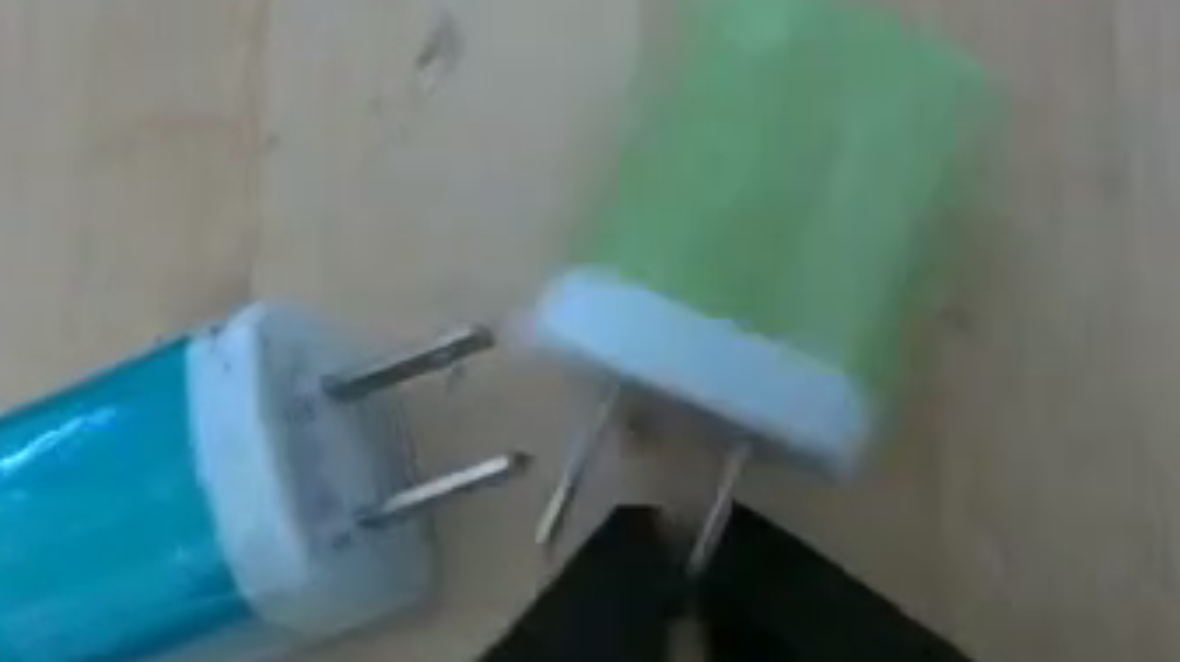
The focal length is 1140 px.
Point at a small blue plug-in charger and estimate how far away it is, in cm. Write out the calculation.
Position in the image: (187, 506)
Edges: (186, 338), (281, 649)
Span in the image = sqrt((281 - 186)^2 + (649 - 338)^2) = 325 px
Actual span ≈ 2.9 cm
Depth = focal length * actual span / span in the image = 1140 * 2.9 / 325 = 10.2 cm
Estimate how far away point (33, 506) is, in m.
0.099
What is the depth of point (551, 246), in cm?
12.2
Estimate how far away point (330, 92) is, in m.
0.134
